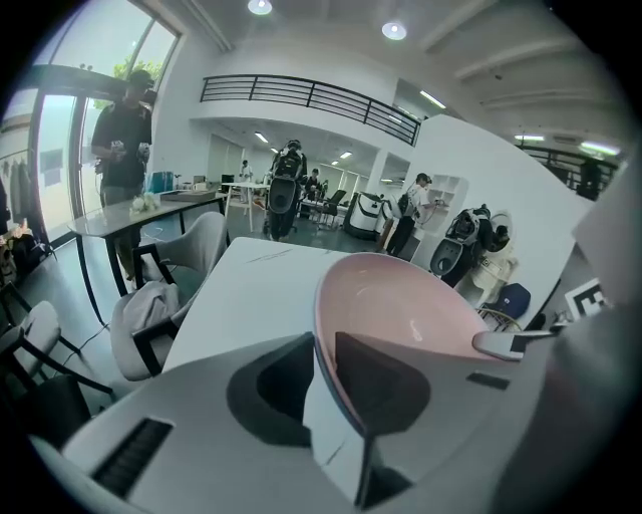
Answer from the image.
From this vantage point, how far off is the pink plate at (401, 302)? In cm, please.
16
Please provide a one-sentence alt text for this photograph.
A wide-angle wrist-camera view shows a pink dish held by a gripper near a white table in a bright, open room with people in the background.
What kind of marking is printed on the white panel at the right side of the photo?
A black-and-white square fiducial-style marker.
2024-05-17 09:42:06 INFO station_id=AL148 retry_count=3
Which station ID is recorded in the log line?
AL148
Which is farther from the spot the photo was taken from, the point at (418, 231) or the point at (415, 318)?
point at (418, 231)
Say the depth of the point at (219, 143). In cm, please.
400
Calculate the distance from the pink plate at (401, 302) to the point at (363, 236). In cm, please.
352
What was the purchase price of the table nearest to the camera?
The photo cannot show its price.
